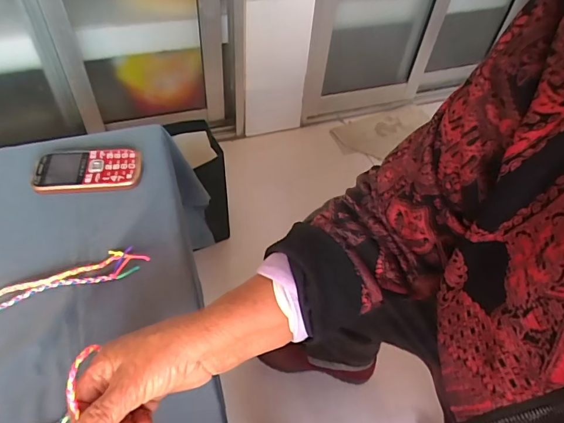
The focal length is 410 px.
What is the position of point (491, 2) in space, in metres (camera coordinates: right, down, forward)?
(0.652, -0.653, 1.319)

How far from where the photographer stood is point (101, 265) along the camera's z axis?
43.7 centimetres

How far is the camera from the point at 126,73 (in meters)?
1.11

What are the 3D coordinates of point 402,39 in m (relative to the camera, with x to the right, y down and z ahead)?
(0.371, -0.535, 1.297)

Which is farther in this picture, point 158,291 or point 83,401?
point 158,291

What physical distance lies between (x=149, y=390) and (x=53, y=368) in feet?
0.46

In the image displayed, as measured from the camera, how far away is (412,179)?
0.33 metres

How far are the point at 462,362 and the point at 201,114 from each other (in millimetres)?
1088

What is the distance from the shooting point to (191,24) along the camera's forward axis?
1026 mm

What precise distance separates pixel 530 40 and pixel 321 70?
1.11 metres

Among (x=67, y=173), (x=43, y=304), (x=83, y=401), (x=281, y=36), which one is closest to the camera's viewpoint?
(x=83, y=401)

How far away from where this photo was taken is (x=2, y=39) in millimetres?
894

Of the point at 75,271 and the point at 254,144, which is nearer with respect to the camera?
the point at 75,271

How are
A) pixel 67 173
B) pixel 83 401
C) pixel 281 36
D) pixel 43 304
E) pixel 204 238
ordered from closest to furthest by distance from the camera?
pixel 83 401 < pixel 43 304 < pixel 67 173 < pixel 204 238 < pixel 281 36

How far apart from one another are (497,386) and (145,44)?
1.12 metres

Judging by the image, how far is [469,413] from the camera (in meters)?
0.27

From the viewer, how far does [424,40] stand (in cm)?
132.9

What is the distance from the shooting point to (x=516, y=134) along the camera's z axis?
0.768 ft

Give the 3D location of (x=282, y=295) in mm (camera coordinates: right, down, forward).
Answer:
(0, 68, 331)

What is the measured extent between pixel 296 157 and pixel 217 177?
1.970ft

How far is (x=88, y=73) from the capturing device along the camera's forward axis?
1047 millimetres

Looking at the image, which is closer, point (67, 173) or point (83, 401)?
point (83, 401)

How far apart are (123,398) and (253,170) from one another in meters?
1.14
